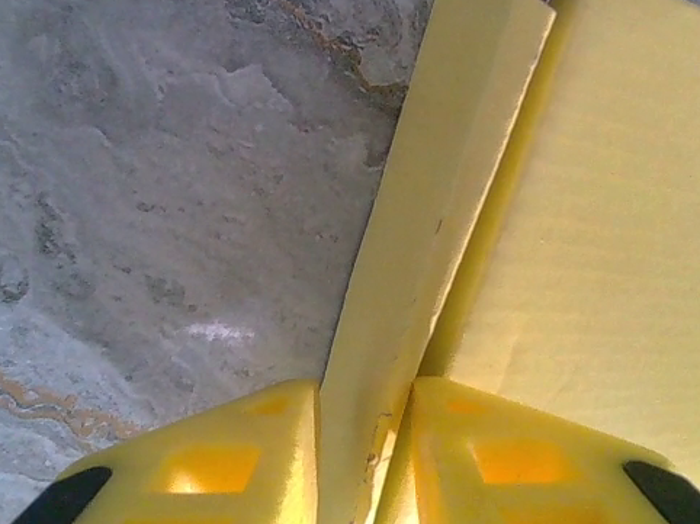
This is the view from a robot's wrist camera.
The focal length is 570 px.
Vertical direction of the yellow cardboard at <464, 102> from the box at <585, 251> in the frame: up
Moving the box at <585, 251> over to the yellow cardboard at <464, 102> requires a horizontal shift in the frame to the left.
